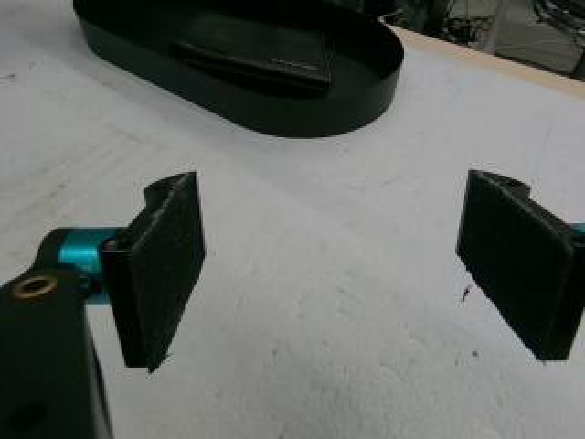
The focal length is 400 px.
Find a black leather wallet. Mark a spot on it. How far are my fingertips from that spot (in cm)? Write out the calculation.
Where the fingertips would meet: pixel (330, 242), depth ≈ 11.2 cm
Black leather wallet: pixel (231, 44), depth ≈ 28.1 cm
Forward = object depth − fingertip depth = 28.1 − 11.2 = 16.9 cm
Right of the fingertips ≈ -5.7 cm
Down from the fingertips ≈ -13.0 cm
Distance = √(forward² + right² + down²) = √(16.9² + (-5.7)² + (-13.0)²) = 22.1 cm
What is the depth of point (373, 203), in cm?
22.8
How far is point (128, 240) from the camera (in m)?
0.08
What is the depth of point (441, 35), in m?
1.74
